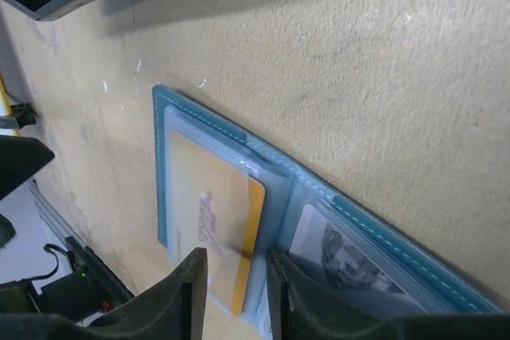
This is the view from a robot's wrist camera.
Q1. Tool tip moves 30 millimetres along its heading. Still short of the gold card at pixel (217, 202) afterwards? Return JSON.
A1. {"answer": false}

